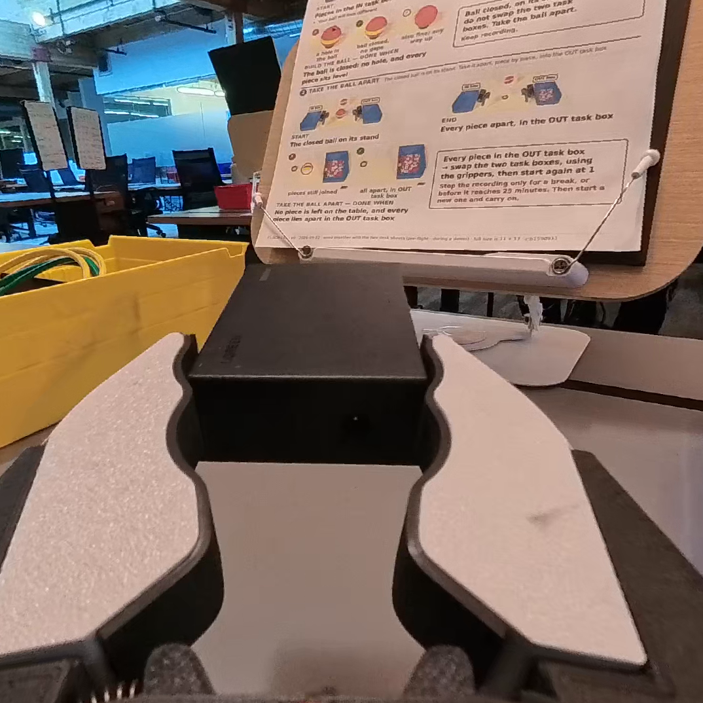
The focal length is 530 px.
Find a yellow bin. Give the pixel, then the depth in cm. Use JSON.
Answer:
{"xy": [61, 356], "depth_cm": 36.1}

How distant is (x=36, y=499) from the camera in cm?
7.5

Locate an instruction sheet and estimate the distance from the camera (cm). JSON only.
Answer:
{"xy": [483, 29], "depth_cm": 42.4}

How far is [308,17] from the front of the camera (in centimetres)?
49.2

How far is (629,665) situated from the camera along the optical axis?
62mm

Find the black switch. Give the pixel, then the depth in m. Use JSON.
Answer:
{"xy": [309, 336], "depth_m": 0.131}

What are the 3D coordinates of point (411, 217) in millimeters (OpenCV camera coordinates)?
(42, -101, 411)

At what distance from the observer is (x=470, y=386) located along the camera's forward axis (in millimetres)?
109

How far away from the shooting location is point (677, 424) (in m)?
0.369

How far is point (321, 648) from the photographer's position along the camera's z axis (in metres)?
0.196

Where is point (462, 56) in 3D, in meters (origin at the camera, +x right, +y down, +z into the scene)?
(0.082, -0.227, 0.425)

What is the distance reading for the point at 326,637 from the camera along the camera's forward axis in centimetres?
20.2

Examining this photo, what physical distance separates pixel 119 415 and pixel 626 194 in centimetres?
36.5

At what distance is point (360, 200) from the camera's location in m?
0.431
